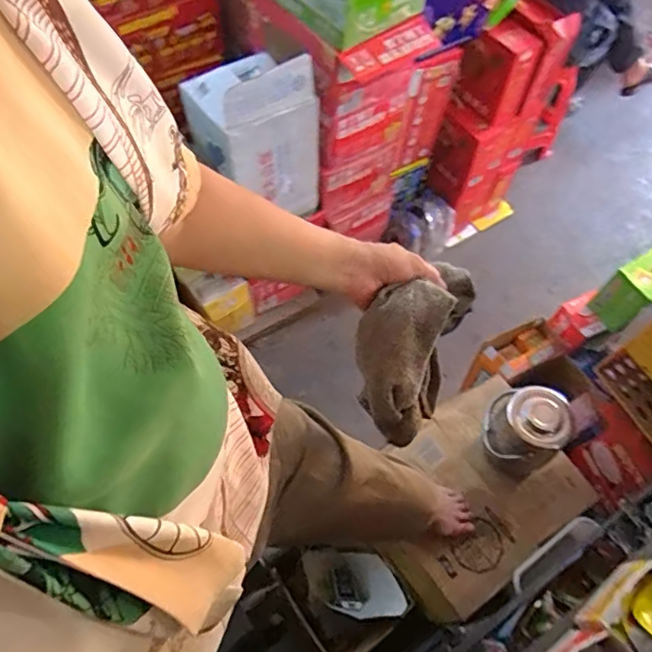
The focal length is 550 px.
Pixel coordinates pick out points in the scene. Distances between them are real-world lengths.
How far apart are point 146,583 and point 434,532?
982mm

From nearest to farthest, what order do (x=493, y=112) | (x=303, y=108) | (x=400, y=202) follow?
1. (x=303, y=108)
2. (x=493, y=112)
3. (x=400, y=202)

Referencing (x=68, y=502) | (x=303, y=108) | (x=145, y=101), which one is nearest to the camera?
(x=68, y=502)

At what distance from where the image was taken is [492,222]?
238.3cm

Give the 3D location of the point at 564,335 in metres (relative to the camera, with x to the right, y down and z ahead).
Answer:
(0.718, 0.029, 1.655)

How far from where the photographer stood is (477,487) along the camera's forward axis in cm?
116.1

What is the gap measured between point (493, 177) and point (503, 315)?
22.09 inches

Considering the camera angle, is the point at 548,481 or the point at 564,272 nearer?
the point at 548,481

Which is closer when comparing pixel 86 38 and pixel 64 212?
pixel 64 212

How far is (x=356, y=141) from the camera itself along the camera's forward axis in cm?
158.9

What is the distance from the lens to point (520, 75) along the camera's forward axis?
1673 millimetres

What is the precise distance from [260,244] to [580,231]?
2.376 m

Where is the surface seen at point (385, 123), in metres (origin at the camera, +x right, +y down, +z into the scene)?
(0.171, -0.587, 1.591)

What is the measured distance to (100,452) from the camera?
218 millimetres

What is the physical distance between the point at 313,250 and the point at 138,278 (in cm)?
27.0

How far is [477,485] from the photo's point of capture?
1.166 meters

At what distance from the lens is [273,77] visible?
4.344ft

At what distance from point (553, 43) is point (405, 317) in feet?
4.878

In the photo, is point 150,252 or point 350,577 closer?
point 150,252

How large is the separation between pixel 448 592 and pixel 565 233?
6.169 ft

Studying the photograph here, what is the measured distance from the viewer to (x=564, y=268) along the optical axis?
2380 millimetres

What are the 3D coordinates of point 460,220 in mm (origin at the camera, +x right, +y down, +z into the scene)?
(536, -421, 2195)

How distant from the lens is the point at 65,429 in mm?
209
